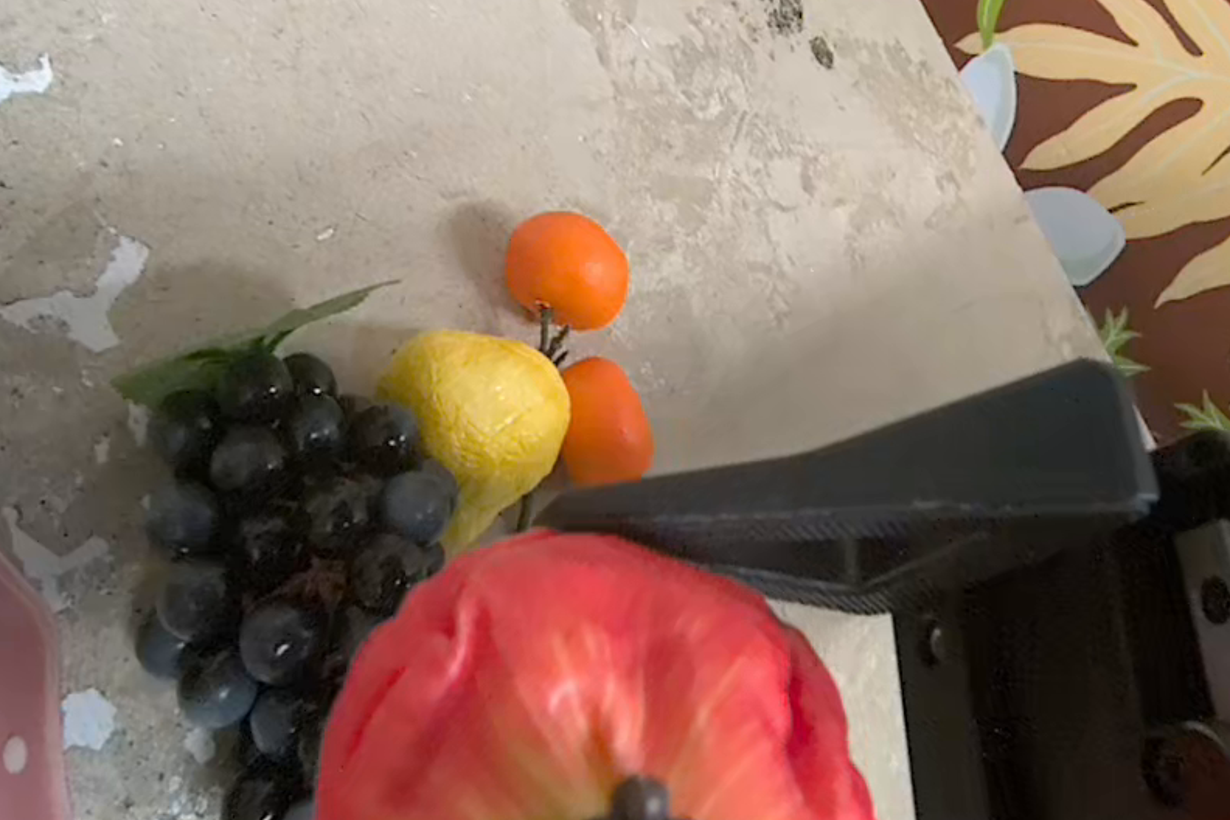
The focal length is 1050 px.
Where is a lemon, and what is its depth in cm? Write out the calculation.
Location: (480, 387)
Opposite edges: (444, 331), (518, 497)
Span in pixels = √((518 − 444)² + (497 − 331)²) = 182 px
Real span ≈ 4.9 cm
Depth = focal length × real span / span in pixels = 1050 × 4.9 / 182 = 28.3 cm
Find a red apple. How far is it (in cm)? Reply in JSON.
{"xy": [573, 665], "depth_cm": 10.4}
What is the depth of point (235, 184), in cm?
32.4
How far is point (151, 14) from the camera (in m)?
0.33
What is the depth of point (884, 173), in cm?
56.4
